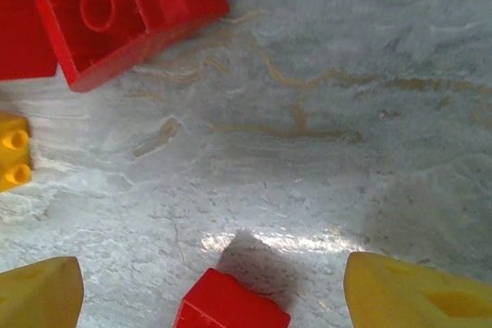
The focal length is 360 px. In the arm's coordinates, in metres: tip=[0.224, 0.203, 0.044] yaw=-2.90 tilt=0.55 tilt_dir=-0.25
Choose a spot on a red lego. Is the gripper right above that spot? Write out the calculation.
Red lego: pixel (227, 324)
Going straight down, the gripper lands at: (256, 227)
Offset right in the picture ≈ 0.000 m
Offset up in the picture ≈ -0.022 m
Picture right, in the arm's axes = (cos(yaw), sin(yaw)) = (cos(-2.90), sin(-2.90)) = (-0.971, -0.239)
Picture up, in the arm's axes = (-sin(yaw), cos(yaw)) = (0.239, -0.971)
Move = offset right * picture right + offset up * picture up = 0.000 * (-0.971, -0.239) + (-0.022) * (0.239, -0.971) = (-0.005, 0.021) m
New position = tip + move = (0.224, 0.203) + (-0.005, 0.021) = (0.219, 0.224) m
Distance to move = sqrt((-0.005)^2 + 0.021^2) = 0.022 m
Lined up (within 0.02 m)? 0.022 >= 0.02, so no
